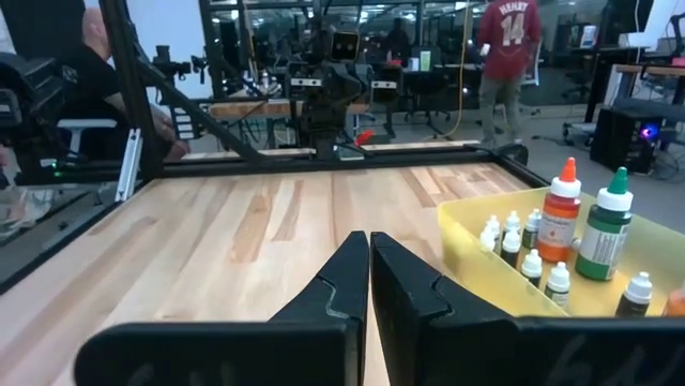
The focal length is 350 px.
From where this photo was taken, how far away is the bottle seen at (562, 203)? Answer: 374 mm
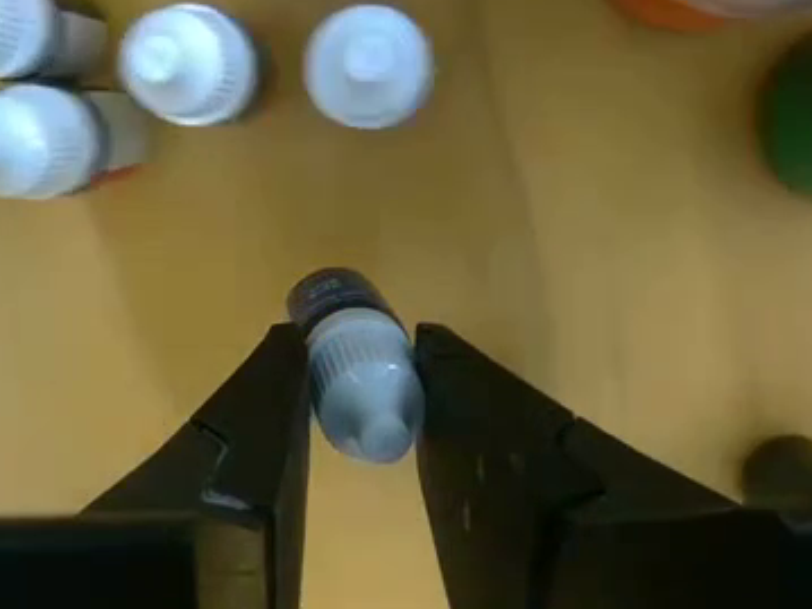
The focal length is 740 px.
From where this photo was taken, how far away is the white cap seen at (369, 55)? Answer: 102 mm
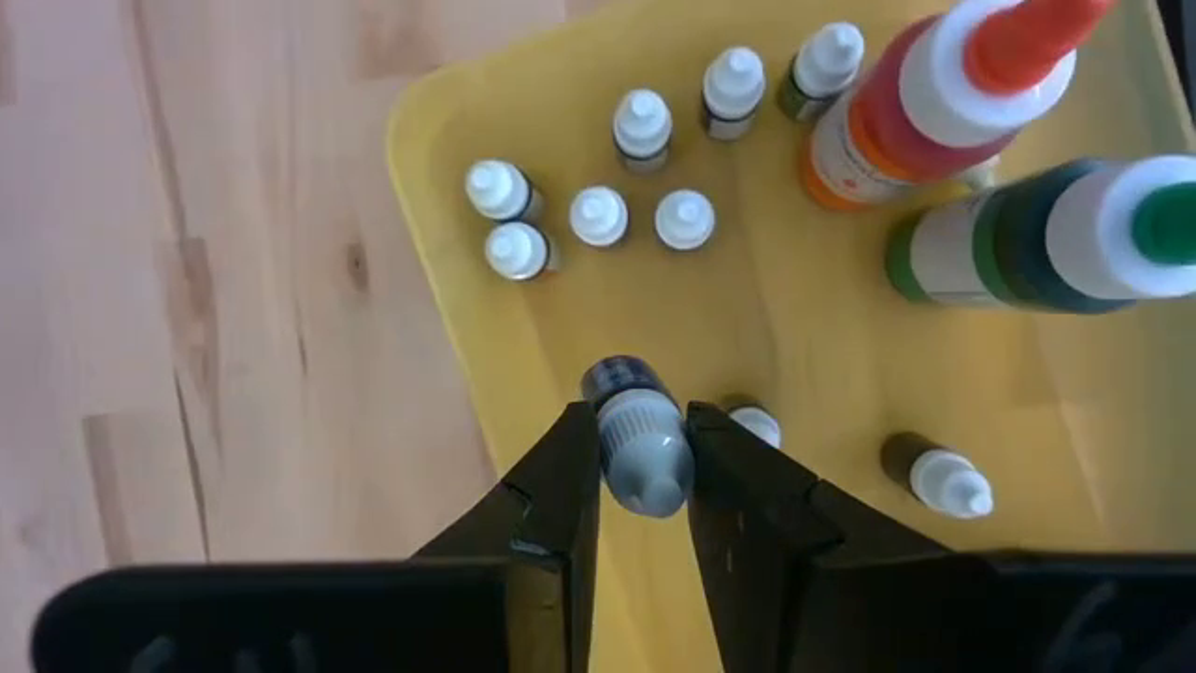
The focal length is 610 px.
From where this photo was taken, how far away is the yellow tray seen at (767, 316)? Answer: 218 mm
